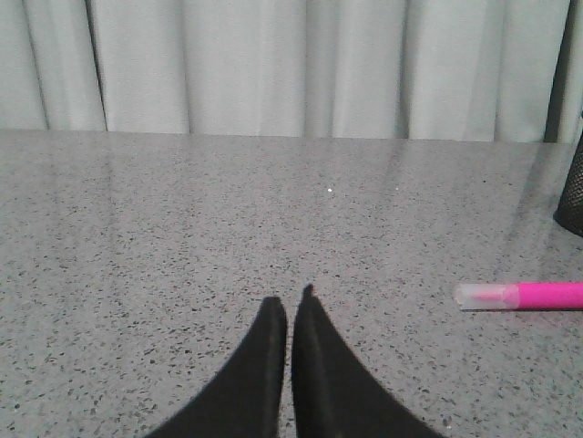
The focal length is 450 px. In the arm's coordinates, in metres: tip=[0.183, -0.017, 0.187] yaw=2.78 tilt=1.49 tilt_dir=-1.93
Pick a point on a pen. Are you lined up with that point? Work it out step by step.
Pen: at (513, 296)
Where the gripper would land if lowered straight down: below the image
Offset right in the image ≈ 0.135 m
Offset up in the image ≈ 0.130 m
Image right, in the arm's axes = (cos(yaw), sin(yaw)) = (cos(2.78), sin(2.78)) = (-0.935, 0.354)
Image up, in the arm's axes = (-sin(yaw), cos(yaw)) = (-0.354, -0.935)
Move = offset right × image right + offset up × image up = 0.135 × (-0.935, 0.354) + 0.130 × (-0.354, -0.935) = (-0.172, -0.074) m
Goal = tip + move = (0.183, -0.017) + (-0.172, -0.074) = (0.011, -0.091) m
Length of the move = √((-0.172)² + (-0.074)²) = 0.187 m
Lined up (within 0.02 m)? 0.187 ≥ 0.02, so no
